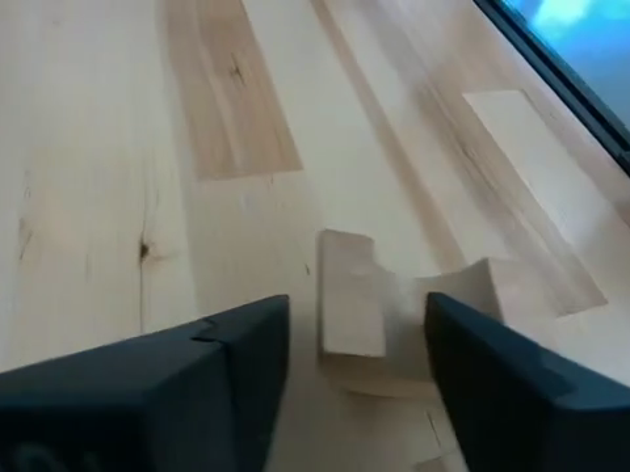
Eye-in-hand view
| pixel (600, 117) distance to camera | 19.4 cm |
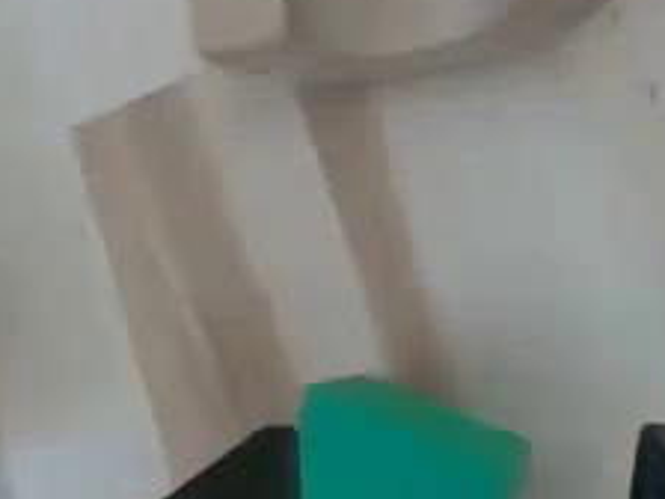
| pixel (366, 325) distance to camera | 15.3 cm |
